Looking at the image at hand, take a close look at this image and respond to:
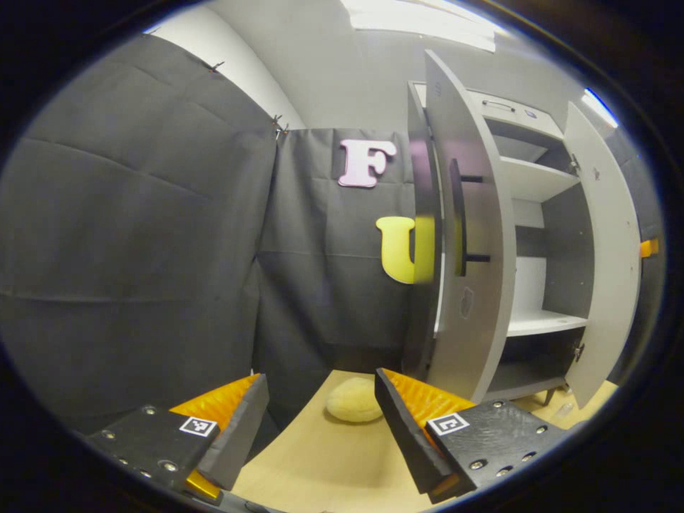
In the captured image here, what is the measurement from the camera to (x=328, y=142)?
1.131 m

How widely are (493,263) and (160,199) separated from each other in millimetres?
769

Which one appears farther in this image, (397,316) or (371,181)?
(371,181)

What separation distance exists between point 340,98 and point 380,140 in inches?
72.77

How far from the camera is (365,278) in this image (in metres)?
0.952

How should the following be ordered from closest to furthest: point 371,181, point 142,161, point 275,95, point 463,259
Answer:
point 463,259 → point 142,161 → point 371,181 → point 275,95

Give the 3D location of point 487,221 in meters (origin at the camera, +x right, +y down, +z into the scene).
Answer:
(0.166, -0.044, 0.218)

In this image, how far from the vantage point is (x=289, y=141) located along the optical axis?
1.143 metres

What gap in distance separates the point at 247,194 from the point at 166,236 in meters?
0.481

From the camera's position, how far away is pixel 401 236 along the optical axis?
95.2cm

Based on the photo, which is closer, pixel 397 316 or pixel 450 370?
pixel 450 370

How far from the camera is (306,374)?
3.134ft

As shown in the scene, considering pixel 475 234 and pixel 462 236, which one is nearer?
pixel 462 236

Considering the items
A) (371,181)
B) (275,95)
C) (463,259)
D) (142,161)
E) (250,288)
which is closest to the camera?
(463,259)

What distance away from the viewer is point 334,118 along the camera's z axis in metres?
2.671

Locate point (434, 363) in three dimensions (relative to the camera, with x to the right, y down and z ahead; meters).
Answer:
(0.186, 0.233, 0.372)

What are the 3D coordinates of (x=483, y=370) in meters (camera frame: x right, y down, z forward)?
(0.148, 0.129, 0.172)

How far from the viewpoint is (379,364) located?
93.4 centimetres

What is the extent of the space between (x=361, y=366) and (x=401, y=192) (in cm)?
95.3

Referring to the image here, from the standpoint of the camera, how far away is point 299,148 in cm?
112.7

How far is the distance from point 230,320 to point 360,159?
106.7cm

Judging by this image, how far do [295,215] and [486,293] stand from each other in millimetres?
930

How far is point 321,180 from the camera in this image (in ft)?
3.502
